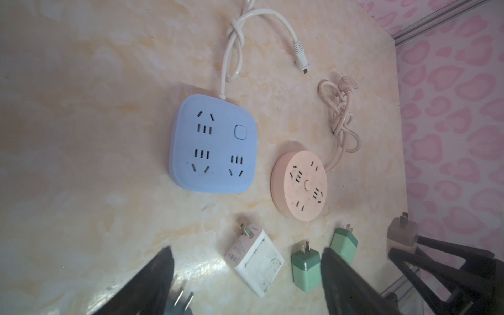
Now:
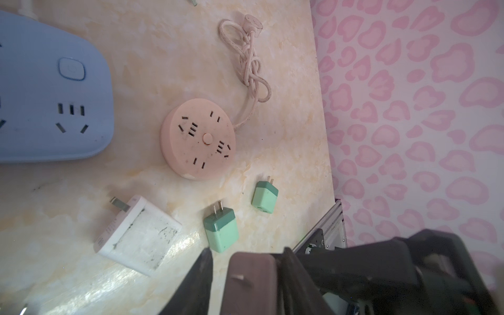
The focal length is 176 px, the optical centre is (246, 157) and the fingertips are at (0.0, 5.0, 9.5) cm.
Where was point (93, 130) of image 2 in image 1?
[245, 174]
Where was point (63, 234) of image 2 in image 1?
[210, 245]
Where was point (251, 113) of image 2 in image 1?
[339, 161]
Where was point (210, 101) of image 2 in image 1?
[312, 153]
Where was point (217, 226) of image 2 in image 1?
[306, 266]
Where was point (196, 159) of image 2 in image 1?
[298, 202]
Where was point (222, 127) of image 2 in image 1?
[318, 176]
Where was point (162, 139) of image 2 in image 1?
[273, 180]
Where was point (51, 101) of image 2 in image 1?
[228, 154]
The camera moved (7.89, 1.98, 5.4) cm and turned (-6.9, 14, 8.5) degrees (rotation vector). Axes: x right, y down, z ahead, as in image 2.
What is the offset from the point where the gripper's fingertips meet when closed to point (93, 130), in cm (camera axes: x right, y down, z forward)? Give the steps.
In image 1: (245, 174)
Lens distortion: small
With the camera's turn undone = (245, 174) rotated by (6.9, -14, -8.5) degrees = (202, 156)
Disparity in x = 202 - 93 = 109 px
Pixels from centre = 202 - 246 = -44 px
Depth = (focal length * move right - pixels from centre * move ahead) / disparity = (176 * 7.89 - (-44) * 5.4) / 109 = (1388.64 - (-237.6)) / 109 = 1626.24 / 109 = 14.9 cm
Right of the camera = (x - centre x) * depth / focal length = (93 - 246) * 14.9 / 176 = -13.0 cm
Down from the camera = (y - centre y) * depth / focal length = (130 - 157) * 14.9 / 176 = -2.3 cm
Offset = (right, down, depth) - fingertips = (-13.0, -2.3, 14.9) - (0.0, 5.0, 9.5) = (-13.0, -7.3, 5.4) cm
If I closed now, would that point be between the fingertips? no
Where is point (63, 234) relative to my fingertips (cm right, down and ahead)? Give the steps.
In image 1: (210, 245)
Lens distortion: small
With the camera's turn undone = (210, 245) rotated by (6.9, -14, -8.5) degrees = (178, 233)
Disparity in x = 178 - 63 = 115 px
Pixels from centre = 178 - 246 = -68 px
Depth = (focal length * move right - pixels from centre * move ahead) / disparity = (176 * 7.89 - (-68) * 5.4) / 115 = (1388.64 - (-367.2)) / 115 = 1755.84 / 115 = 15.3 cm
Right of the camera: about -15.9 cm
Down from the camera: about 6.3 cm
Offset = (right, down, depth) - fingertips = (-15.9, 6.3, 15.3) - (0.0, 5.0, 9.5) = (-15.9, 1.3, 5.8) cm
If I closed now, would that point be between the fingertips? no
